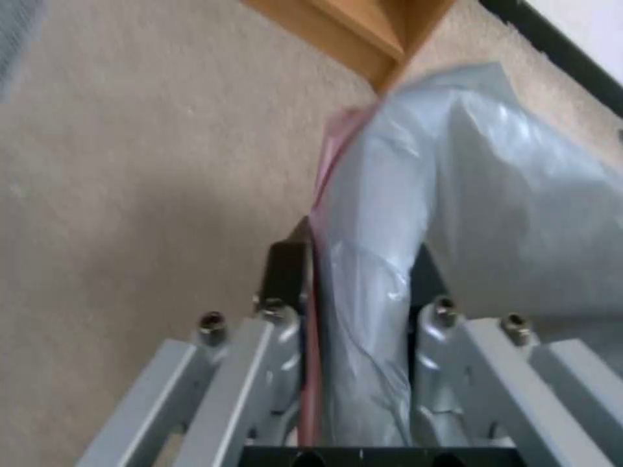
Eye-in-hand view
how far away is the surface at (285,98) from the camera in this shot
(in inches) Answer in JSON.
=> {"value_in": 16.4}
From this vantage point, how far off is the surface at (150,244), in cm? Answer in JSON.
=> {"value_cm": 30.3}
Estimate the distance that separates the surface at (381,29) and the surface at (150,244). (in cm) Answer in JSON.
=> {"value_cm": 35.8}
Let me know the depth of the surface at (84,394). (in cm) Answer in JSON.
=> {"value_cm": 25.2}
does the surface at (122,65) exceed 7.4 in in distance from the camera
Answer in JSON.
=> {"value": true}
